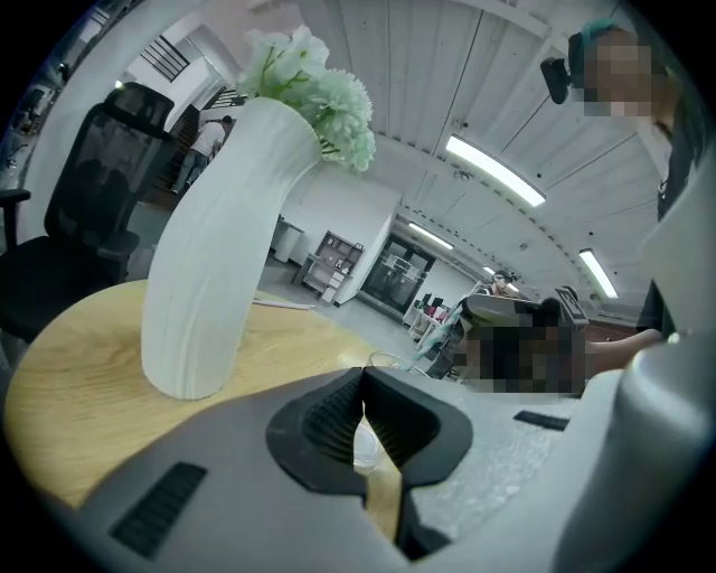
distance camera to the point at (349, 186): 3.47 metres
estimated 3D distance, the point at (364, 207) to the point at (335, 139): 3.73 metres
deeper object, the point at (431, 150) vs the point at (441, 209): The point at (441, 209)
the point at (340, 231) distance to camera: 3.50 metres
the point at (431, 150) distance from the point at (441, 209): 1.56 metres
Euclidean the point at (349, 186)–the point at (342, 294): 2.43 metres
